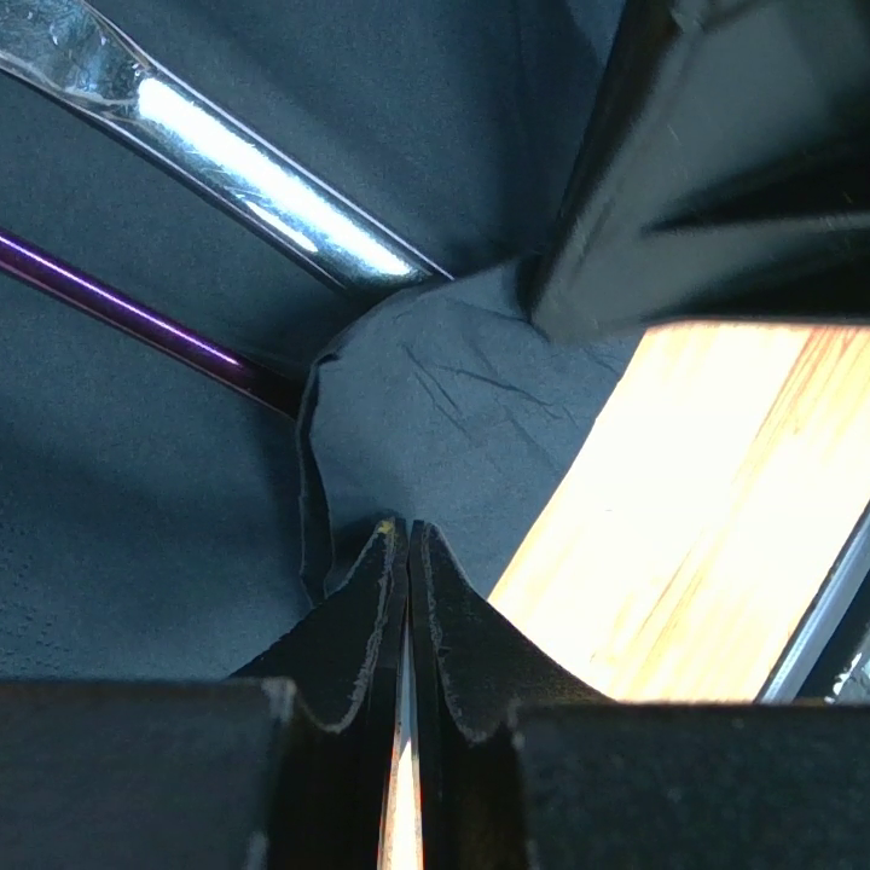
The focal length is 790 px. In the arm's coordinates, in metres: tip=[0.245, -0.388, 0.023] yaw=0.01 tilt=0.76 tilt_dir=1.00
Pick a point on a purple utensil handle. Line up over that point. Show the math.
Purple utensil handle: pixel (221, 370)
Going straight down, the gripper lands at: (386, 525)
Error right in the image ≈ -0.032 m
Error up in the image ≈ 0.034 m
Image right, in the arm's axes = (cos(yaw), sin(yaw)) = (cos(0.01), sin(0.01)) = (1.000, 0.010)
Image up, in the arm's axes = (-sin(yaw), cos(yaw)) = (-0.010, 1.000)
Move = error right × image right + error up × image up = -0.032 × (1.000, 0.010) + 0.034 × (-0.010, 1.000) = (-0.032, 0.034) m
Goal = tip + move = (0.245, -0.388) + (-0.032, 0.034) = (0.213, -0.354) m
Distance to move = √((-0.032)² + 0.034²) = 0.047 m
Lined up before moving (within 0.02 m)? 0.047 ≥ 0.02, so no
